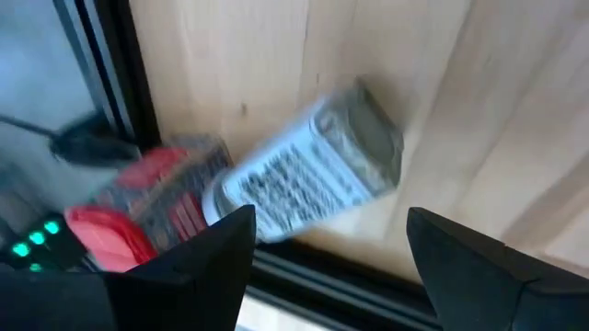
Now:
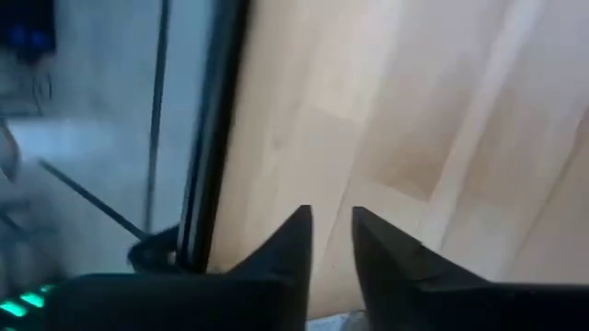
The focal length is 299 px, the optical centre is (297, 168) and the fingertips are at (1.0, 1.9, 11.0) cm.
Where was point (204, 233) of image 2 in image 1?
[137, 102]
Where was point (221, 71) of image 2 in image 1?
out of view
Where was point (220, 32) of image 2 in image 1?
out of view
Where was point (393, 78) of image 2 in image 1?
out of view
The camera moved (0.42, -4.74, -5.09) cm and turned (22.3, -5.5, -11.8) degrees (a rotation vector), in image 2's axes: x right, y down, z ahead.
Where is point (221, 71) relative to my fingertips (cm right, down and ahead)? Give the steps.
In image 1: out of view, so can't triangulate
Depth ~ 20.2 cm
Right of the camera = (x - centre x) * depth / focal length = (221 - 297) * 20.2 / 299 = -5.1 cm
Down from the camera = (y - centre y) * depth / focal length = (71 - 168) * 20.2 / 299 = -6.6 cm
From the fingertips = (right, down, depth) - fingertips = (-5.1, -6.6, 20.2) - (1.0, 1.9, 11.0) = (-6.1, -8.5, 9.2) cm
Between the fingers? no
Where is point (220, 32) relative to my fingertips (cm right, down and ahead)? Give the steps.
In image 1: out of view, so can't triangulate
Depth ~ 19.4 cm
Right of the camera = (x - centre x) * depth / focal length = (220 - 297) * 19.4 / 299 = -5.0 cm
Down from the camera = (y - centre y) * depth / focal length = (32 - 168) * 19.4 / 299 = -8.8 cm
From the fingertips = (right, down, depth) - fingertips = (-5.0, -8.8, 19.4) - (1.0, 1.9, 11.0) = (-6.0, -10.7, 8.4) cm
Between the fingers? no
